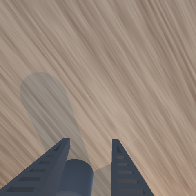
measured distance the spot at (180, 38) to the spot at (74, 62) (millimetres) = 99
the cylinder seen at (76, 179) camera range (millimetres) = 164
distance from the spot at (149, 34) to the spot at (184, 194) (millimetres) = 193
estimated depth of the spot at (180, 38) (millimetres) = 147
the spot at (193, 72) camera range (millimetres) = 156
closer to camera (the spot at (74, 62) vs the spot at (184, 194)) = spot at (74, 62)
